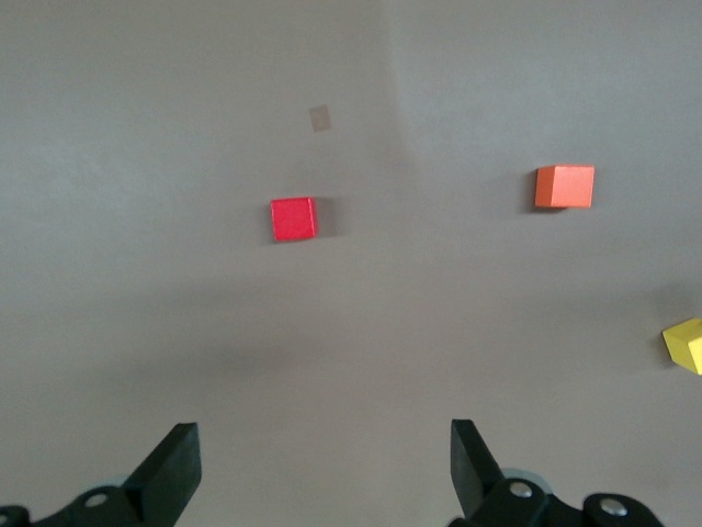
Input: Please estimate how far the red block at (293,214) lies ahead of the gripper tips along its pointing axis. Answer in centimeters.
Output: 35.6 cm forward.
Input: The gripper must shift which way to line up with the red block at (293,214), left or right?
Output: Left, no doubt.
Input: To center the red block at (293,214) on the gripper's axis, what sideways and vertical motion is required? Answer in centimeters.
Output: The gripper should go 6.4 cm left and 9.6 cm up.
